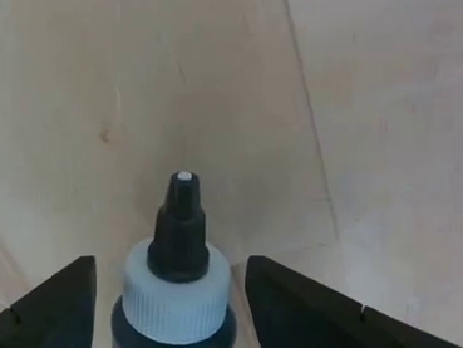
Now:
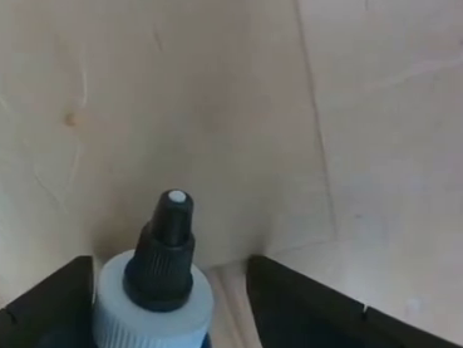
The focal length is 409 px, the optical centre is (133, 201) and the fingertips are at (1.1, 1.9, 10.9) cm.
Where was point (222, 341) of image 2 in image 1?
[240, 325]
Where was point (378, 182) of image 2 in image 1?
[372, 190]
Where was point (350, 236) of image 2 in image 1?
[350, 239]
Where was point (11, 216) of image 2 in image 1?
[51, 221]
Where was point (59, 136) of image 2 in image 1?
[96, 150]
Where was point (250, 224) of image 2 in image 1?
[259, 224]
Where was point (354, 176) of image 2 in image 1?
[350, 183]
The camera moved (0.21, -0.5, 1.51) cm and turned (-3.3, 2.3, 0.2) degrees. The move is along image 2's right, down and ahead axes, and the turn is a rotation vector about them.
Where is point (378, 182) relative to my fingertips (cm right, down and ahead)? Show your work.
Match in image 1: (372, 190)
Lens distortion: small
Without the rotation = (372, 190) rotated by (3.3, -2.3, -0.2) degrees = (351, 166)
Shift in x = 351 - 378 = -27 px
Pixels from centre = 351 - 133 = 218 px
Depth = (focal length · move right - pixels from centre · move ahead) / shift = (409 · 0.21 - 218 · 1.51) / (-27) = (85.89 - 329.18) / (-27) = -243.29 / (-27) = 9.0 cm
Right of the camera = (x - centre x) · depth / focal length = (378 - 133) · 9.0 / 409 = 5.4 cm
Down from the camera = (y - centre y) · depth / focal length = (182 - 201) · 9.0 / 409 = -0.4 cm
From the fingertips = (right, down, depth) - fingertips = (5.4, -0.4, 9.0) - (1.1, 1.9, 10.9) = (4.3, -2.3, -1.9) cm
Is that point where the fingertips would close? no
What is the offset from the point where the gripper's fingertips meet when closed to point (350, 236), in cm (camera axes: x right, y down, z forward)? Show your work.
Match in image 1: (350, 239)
Lens distortion: small
Without the rotation = (350, 239) rotated by (3.3, -2.3, -0.2) degrees = (329, 214)
Shift in y = 214 - 236 = -22 px
Pixels from centre = 214 - 201 = 13 px
Depth = (focal length · move down - pixels from centre · move ahead) / shift = (409 · (-0.5) - 13 · 1.51) / (-22) = (-204.5 - 19.63) / (-22) = -224.13 / (-22) = 10.2 cm
Right of the camera = (x - centre x) · depth / focal length = (350 - 133) · 10.2 / 409 = 5.4 cm
Down from the camera = (y - centre y) · depth / focal length = (236 - 201) · 10.2 / 409 = 0.9 cm
From the fingertips = (right, down, depth) - fingertips = (5.4, 0.9, 10.2) - (1.1, 1.9, 10.9) = (4.3, -1.0, -0.7) cm
Is that point where the fingertips would close? maybe
